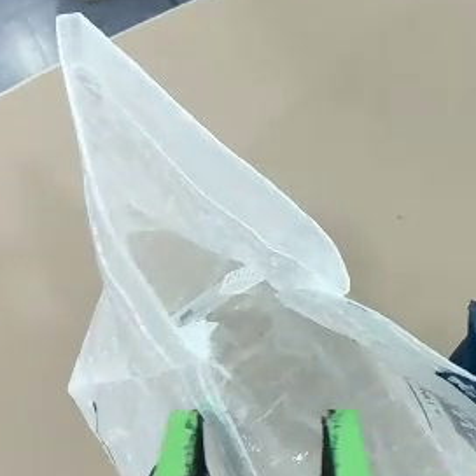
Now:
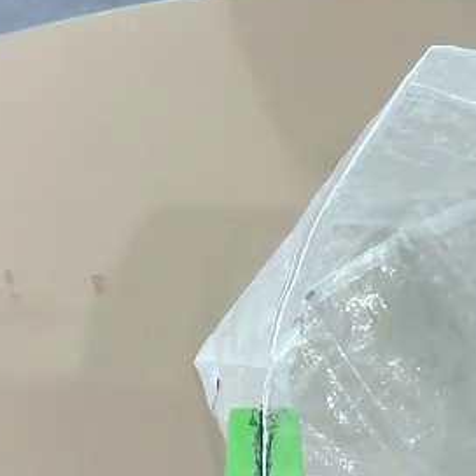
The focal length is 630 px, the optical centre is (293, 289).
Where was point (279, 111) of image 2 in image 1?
[70, 232]
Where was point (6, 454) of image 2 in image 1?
out of view
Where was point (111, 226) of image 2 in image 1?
out of view
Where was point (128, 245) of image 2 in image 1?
out of view
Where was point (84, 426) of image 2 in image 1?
out of view
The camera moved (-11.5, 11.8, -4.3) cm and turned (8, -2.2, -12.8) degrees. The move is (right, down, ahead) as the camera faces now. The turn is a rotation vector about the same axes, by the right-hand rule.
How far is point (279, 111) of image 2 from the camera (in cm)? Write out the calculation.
Match in image 1: (70, 232)
Lens distortion: too large to triangulate
Estimated depth ≈ 44.6 cm
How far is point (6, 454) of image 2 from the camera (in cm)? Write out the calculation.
Match in image 1: out of view, so can't triangulate
Estimated depth ≈ 37.3 cm
